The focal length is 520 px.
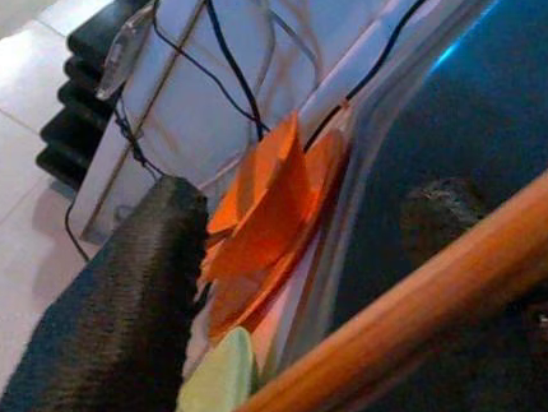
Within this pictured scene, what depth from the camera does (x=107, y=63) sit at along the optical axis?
22.58 inches

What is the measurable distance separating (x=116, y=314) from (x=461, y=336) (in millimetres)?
44

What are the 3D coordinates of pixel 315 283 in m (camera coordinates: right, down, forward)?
(0.029, 0.054, 0.365)

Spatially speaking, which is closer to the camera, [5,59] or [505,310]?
[505,310]

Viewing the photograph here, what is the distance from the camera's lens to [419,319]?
66mm

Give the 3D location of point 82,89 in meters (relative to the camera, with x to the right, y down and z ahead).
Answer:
(-0.302, -0.183, 0.788)

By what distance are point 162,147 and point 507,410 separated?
0.696 metres

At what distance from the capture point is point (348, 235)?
1.229 ft

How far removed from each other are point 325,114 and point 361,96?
0.219 feet

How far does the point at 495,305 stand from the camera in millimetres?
65

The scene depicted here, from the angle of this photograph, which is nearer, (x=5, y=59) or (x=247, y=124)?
(x=247, y=124)

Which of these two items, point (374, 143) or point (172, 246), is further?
point (374, 143)

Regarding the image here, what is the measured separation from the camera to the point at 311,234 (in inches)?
16.48

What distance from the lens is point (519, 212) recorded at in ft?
0.214

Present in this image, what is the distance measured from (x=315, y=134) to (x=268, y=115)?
0.087 meters

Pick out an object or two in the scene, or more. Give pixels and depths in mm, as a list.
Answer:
- chopsticks [468, 297]: 64 mm

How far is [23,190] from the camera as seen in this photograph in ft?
3.159

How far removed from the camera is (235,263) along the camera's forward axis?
0.432 meters
